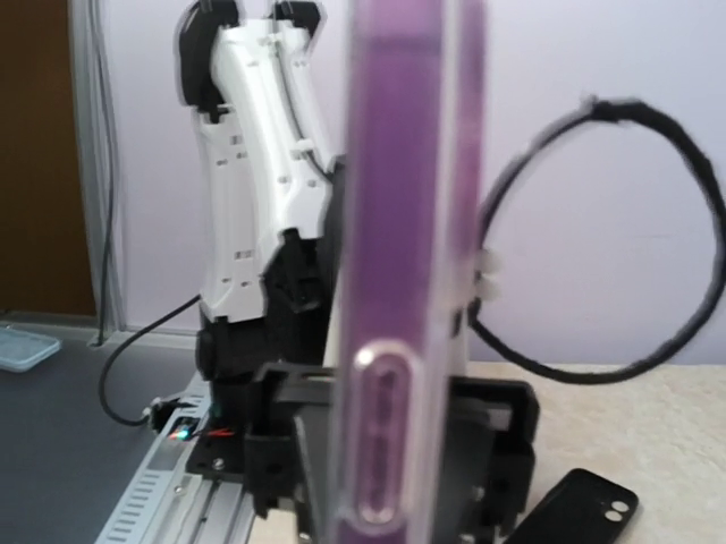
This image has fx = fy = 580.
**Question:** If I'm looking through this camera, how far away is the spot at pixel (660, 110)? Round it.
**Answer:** It's 69 cm away.

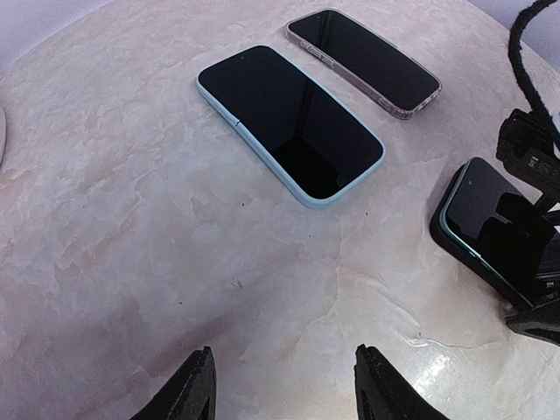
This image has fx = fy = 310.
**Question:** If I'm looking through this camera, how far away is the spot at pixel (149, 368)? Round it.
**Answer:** It's 15 cm away.

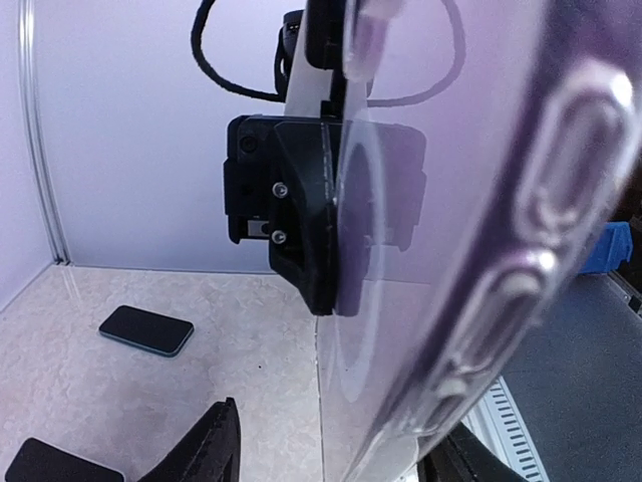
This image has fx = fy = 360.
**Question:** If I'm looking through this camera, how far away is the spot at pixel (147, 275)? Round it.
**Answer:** It's 62 cm away.

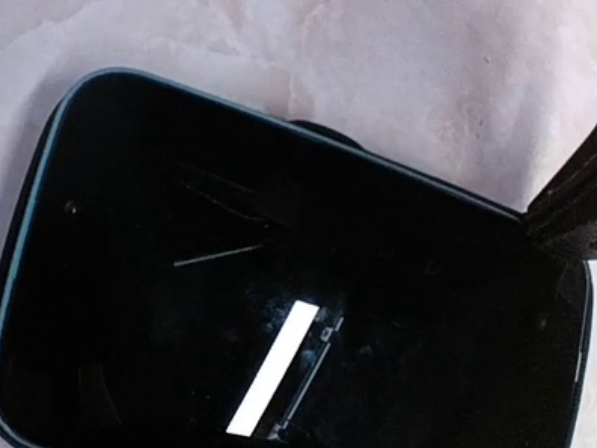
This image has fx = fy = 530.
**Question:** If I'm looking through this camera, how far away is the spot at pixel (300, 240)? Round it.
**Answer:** It's 11 cm away.

